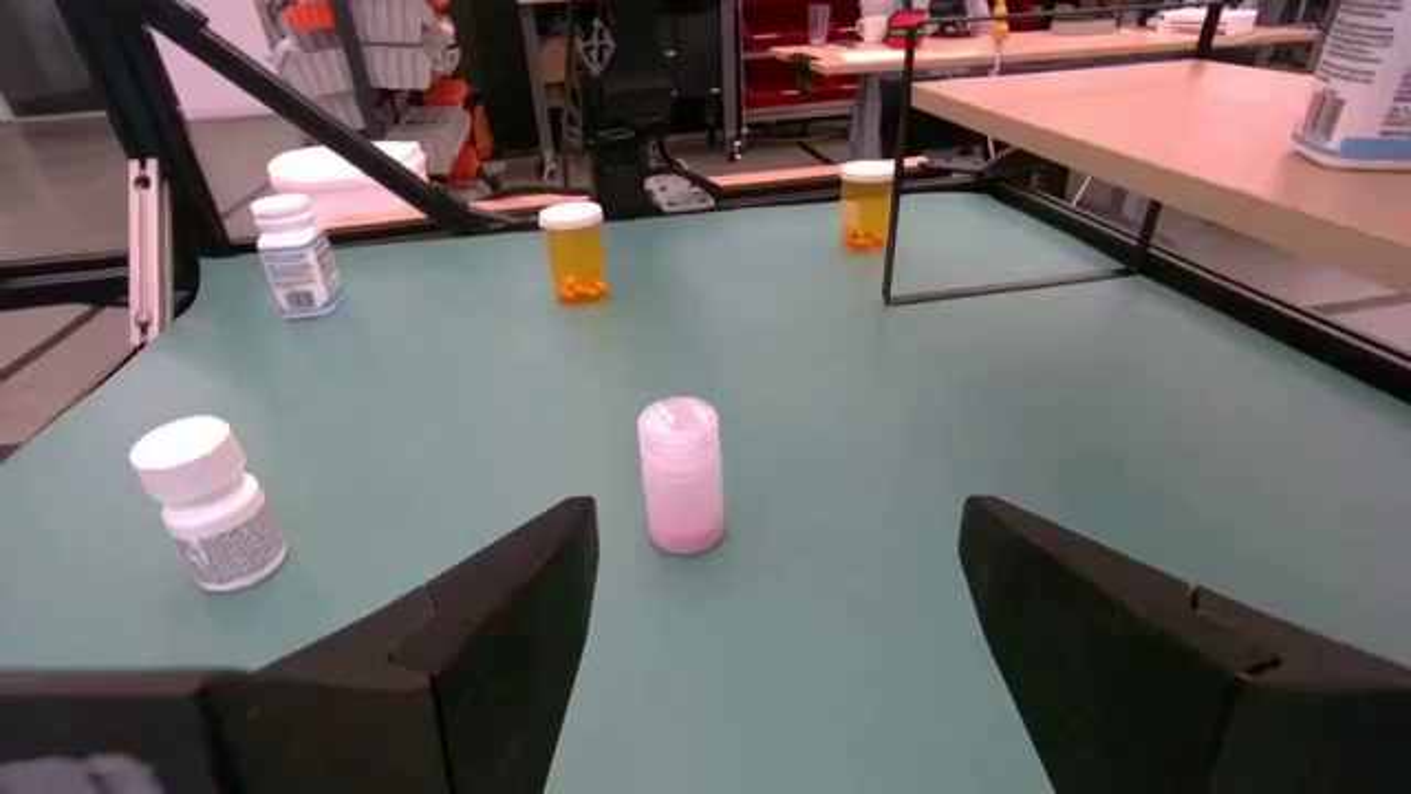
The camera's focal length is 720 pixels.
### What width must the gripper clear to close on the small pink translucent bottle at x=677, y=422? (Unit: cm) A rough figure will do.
Approximately 3 centimetres

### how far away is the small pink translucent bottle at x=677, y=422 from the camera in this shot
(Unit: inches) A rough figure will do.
Approximately 11 inches

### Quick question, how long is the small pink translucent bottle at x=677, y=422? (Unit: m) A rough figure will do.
Approximately 0.06 metres

